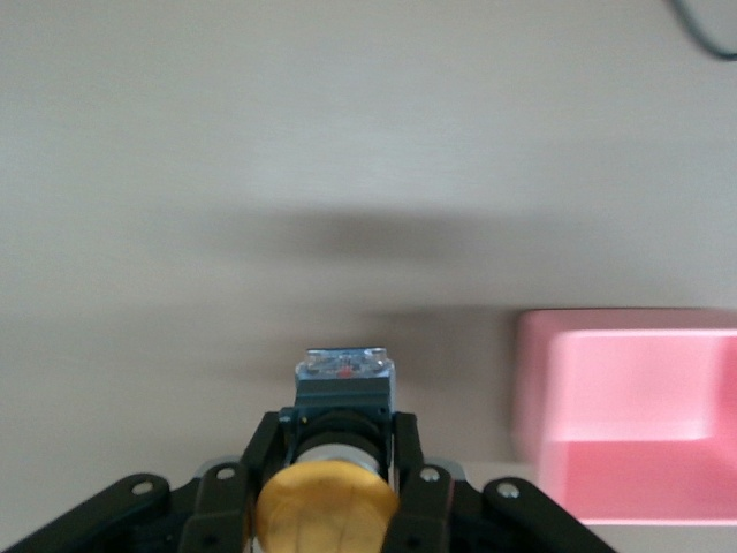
* **the orange-yellow button at x=327, y=507 depth value (millimeters):** 110
* **depth reading for the pink box at x=627, y=415 (millimeters):** 302
* **pixel x=184, y=104 camera depth (millimeters):** 267
